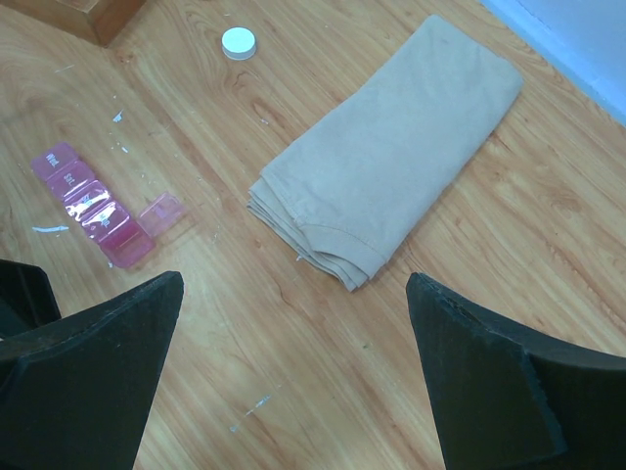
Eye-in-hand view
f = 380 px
Input: Does the surface at (474, 292) lie beyond 80 cm of the camera? Format: JSON
Output: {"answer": false}
Input: Which is further into the scene, the surface at (398, 326) or the surface at (315, 18)? Format: JSON
Output: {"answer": "surface at (315, 18)"}
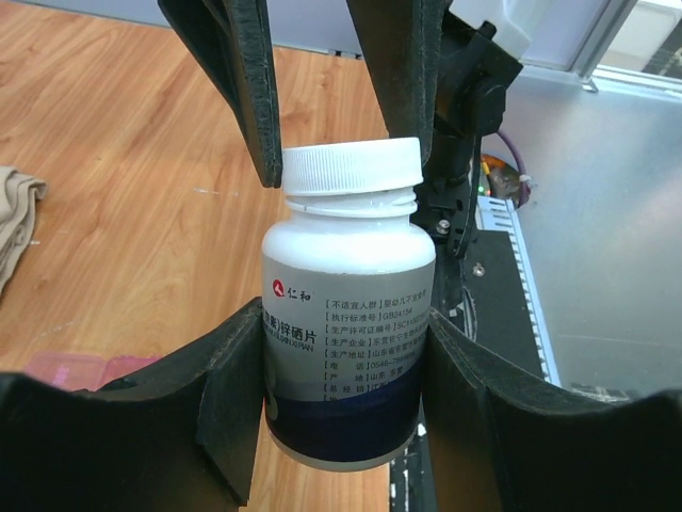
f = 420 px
Input: Does the surface at (96, 290) lie beyond 20 cm of the camera? Format: JSON
Output: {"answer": true}
Input: Which is further into the scene, the surface at (335, 236) or the surface at (113, 303)? Format: JSON
Output: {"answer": "surface at (113, 303)"}
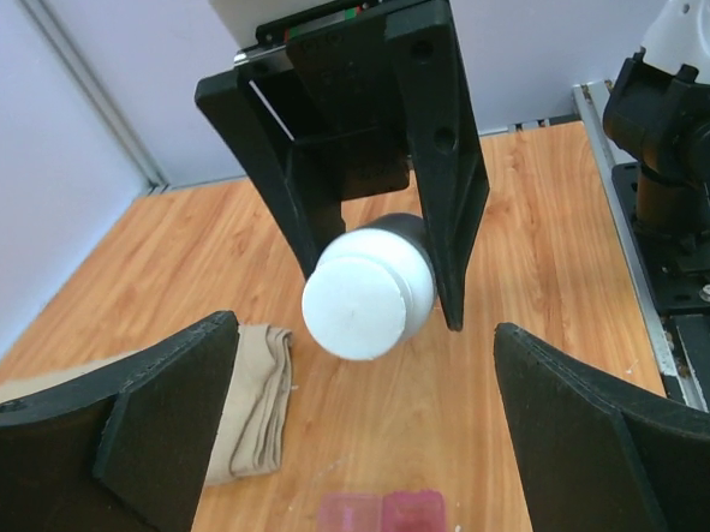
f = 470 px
Input: Does the surface at (643, 441) lie beyond 20 cm of the camera? Format: JSON
Output: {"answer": false}
Input: Which is further into the scene, the surface at (255, 335) or the surface at (484, 431)? Format: JSON
Output: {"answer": "surface at (255, 335)"}
